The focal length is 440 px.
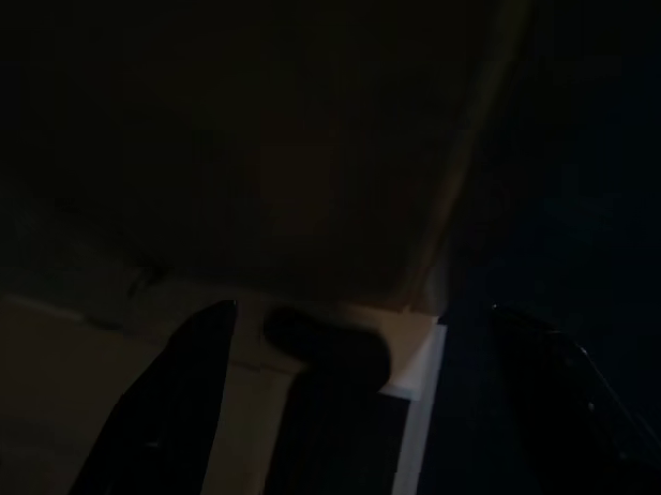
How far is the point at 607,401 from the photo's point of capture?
6.9 centimetres

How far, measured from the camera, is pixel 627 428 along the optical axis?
66mm

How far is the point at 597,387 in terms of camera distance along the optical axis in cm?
7.2

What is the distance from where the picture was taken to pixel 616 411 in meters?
0.068

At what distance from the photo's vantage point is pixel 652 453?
6.3 cm

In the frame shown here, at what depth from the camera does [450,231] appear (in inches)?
8.83

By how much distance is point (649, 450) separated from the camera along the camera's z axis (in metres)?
0.063
